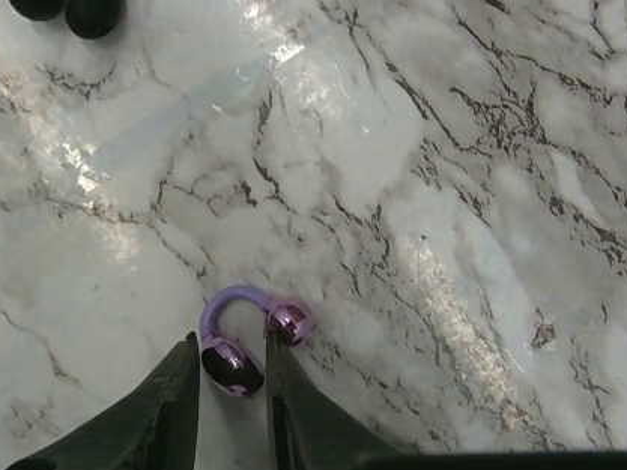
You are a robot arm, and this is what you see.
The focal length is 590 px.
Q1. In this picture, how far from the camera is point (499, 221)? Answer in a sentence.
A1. That's 15.3 cm.

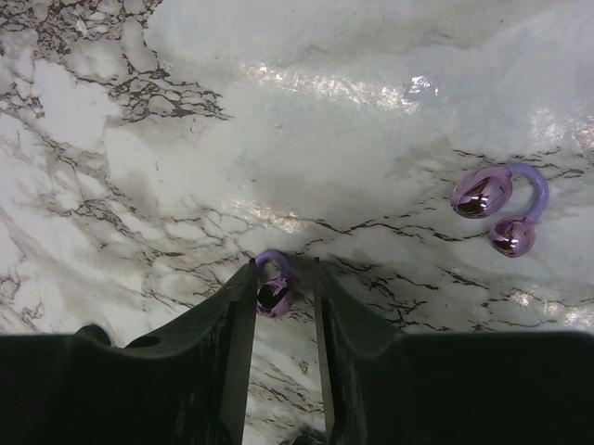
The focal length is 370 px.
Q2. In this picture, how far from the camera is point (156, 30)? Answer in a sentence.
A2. That's 15.7 cm.

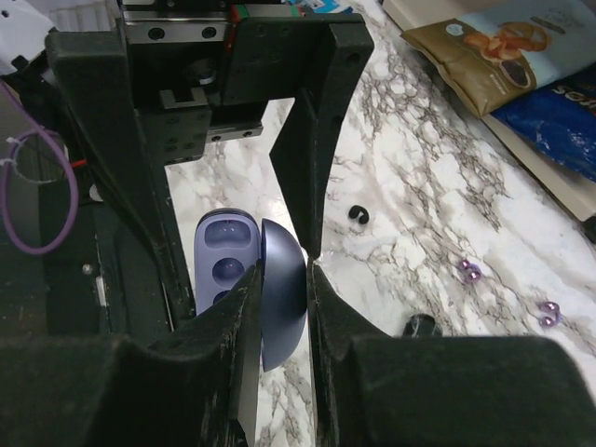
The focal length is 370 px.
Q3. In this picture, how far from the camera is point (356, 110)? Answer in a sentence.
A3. That's 53.2 cm.

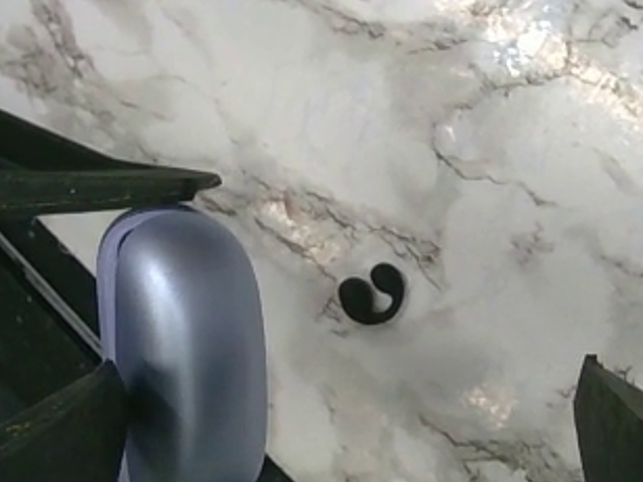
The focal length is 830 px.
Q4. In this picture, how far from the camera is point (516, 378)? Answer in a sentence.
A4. That's 30.9 cm.

